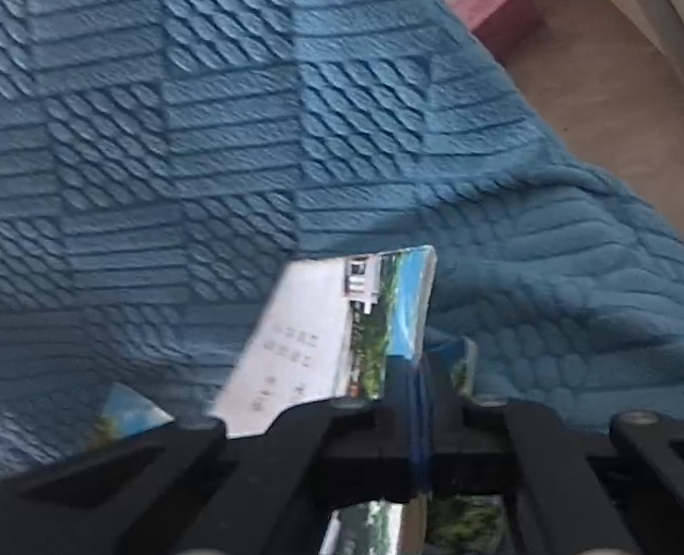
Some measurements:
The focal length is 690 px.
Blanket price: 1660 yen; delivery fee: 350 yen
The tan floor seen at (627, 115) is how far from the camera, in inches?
29.4 inches

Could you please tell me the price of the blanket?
The blanket's price is 1660 yen.

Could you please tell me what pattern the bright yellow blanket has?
The blanket is blue, with a checkered cable-knit pattern

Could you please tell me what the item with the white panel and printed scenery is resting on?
On the textured fabric

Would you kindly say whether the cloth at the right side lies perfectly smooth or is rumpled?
It is rumpled

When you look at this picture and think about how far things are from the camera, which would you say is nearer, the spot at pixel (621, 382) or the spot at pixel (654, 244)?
the spot at pixel (621, 382)

